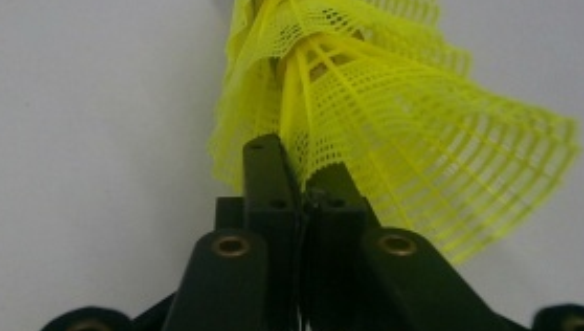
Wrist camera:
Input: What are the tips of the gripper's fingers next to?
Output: The fingertips are next to the yellow netted skirt.
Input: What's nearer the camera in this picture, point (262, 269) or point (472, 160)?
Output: point (262, 269)
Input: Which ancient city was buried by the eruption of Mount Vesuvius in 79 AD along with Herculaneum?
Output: Pompeii was buried by that eruption.
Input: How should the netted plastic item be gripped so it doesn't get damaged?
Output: Grip it gently, because the thin mesh can bend or crush easily.
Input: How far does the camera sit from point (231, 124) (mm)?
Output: 119 mm
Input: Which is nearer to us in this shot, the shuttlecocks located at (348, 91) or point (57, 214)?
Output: the shuttlecocks located at (348, 91)
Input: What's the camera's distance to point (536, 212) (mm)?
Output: 160 mm
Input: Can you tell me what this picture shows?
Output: A black two-fingered gripper reaches toward bright yellow netted plastic that looks like nested shuttlecocks, against a plain pale grey background.
